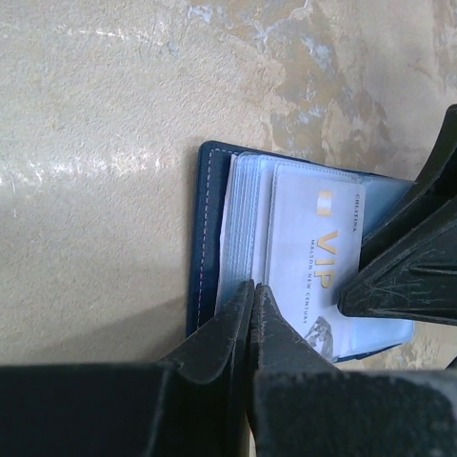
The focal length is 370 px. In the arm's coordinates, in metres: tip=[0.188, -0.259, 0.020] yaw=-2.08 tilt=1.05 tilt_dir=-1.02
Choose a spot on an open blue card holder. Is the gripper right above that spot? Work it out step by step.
Open blue card holder: pixel (209, 228)
Spot straight below the gripper: (235, 289)
Offset right in the picture: about -0.017 m
Offset up in the picture: about 0.025 m
Picture right, in the arm's axes = (cos(yaw), sin(yaw)) = (cos(-2.08), sin(-2.08)) = (-0.487, -0.873)
Picture up, in the arm's axes = (-sin(yaw), cos(yaw)) = (0.873, -0.487)
Move = offset right * picture right + offset up * picture up = -0.017 * (-0.487, -0.873) + 0.025 * (0.873, -0.487) = (0.030, 0.003) m
New position = tip + move = (0.188, -0.259) + (0.030, 0.003) = (0.218, -0.256) m
Distance to move = sqrt(0.030^2 + 0.003^2) = 0.030 m
Lined up (within 0.02 m)? 0.030 >= 0.02, so no
